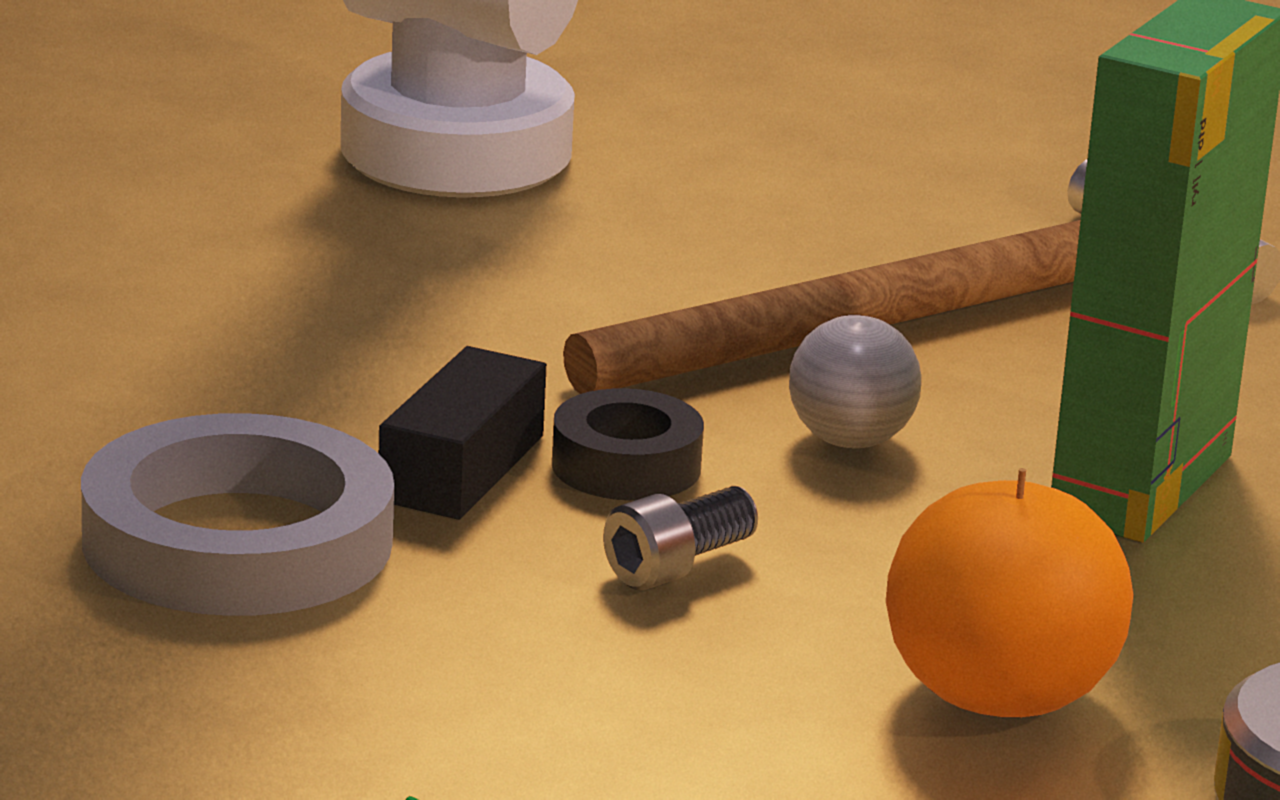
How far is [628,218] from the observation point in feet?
5.402

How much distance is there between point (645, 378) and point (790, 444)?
0.069m

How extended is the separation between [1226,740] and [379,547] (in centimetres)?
31.0

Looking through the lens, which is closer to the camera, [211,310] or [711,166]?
[211,310]

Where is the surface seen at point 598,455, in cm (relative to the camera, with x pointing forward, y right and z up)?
(139.8, -1.5, -2.0)

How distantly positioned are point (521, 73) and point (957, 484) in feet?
1.132

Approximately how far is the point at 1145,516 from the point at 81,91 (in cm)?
59.8

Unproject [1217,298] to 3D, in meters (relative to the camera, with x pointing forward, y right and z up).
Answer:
(1.397, 0.212, 0.037)

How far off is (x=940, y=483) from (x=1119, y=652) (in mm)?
181

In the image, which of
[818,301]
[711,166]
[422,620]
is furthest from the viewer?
[711,166]

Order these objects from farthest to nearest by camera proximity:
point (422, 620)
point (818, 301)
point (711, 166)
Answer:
point (711, 166), point (818, 301), point (422, 620)

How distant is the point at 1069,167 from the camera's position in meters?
1.727

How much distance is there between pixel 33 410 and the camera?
1.446m

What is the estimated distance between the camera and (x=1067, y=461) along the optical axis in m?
1.397

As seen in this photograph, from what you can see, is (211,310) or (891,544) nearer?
(891,544)

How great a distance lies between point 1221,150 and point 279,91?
554 mm

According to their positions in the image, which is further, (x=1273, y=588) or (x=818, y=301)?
(x=818, y=301)

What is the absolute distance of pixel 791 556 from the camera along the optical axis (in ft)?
4.496

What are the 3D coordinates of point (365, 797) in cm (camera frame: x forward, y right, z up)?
(120.7, -8.7, -12.6)

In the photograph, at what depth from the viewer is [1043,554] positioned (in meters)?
1.234

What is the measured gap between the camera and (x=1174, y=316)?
1.357m

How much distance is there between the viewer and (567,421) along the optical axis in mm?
1418

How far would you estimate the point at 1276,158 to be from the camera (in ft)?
5.745
